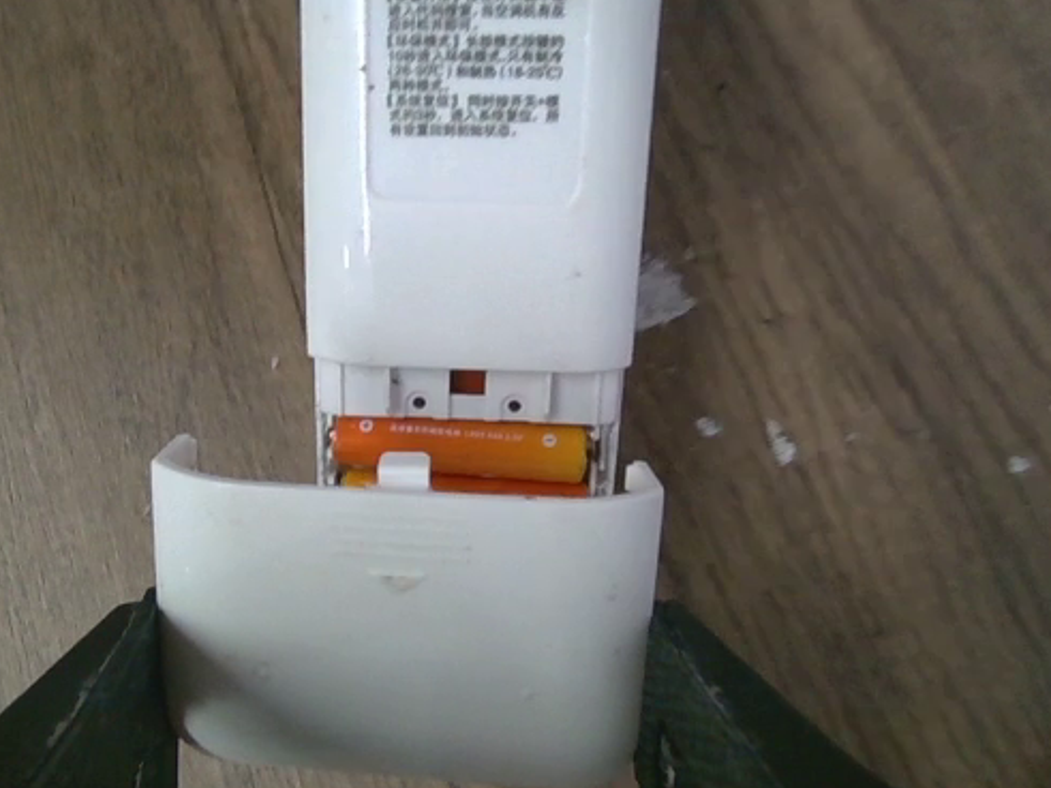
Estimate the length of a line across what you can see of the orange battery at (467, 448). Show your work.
Physical span ~ 4.2 cm
Opposite edges: (332, 440), (586, 456)
Span in the image = sqrt((586 - 332)**2 + (456 - 440)**2) = 255 px
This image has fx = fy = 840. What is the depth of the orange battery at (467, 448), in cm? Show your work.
Depth = focal length * physical span / span in the image = 840 * 4.2 / 255 = 13.8 cm
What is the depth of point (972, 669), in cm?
17.3
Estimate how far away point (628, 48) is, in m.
0.120
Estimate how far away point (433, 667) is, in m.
0.084
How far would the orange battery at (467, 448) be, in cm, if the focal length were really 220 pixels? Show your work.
Depth = focal length * physical span / span in the image = 220 * 4.2 / 255 = 3.6 cm
